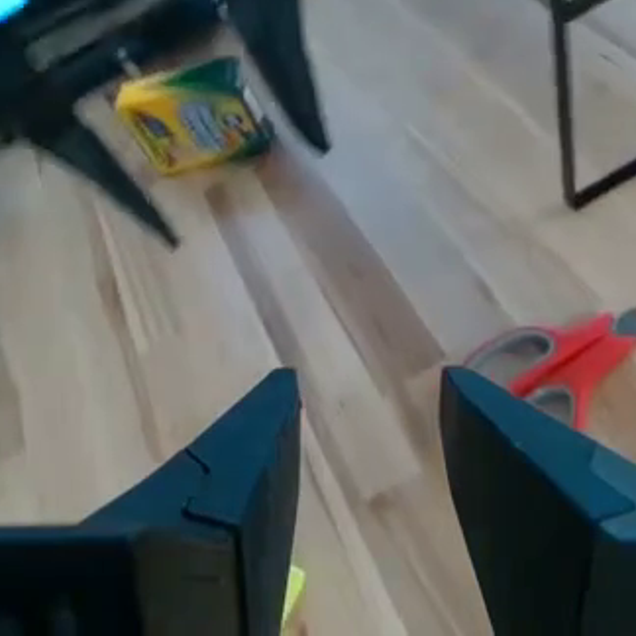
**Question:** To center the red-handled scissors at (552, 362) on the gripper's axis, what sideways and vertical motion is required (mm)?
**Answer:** 111 to the right and 99 down

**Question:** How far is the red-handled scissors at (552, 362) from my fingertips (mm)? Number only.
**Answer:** 251

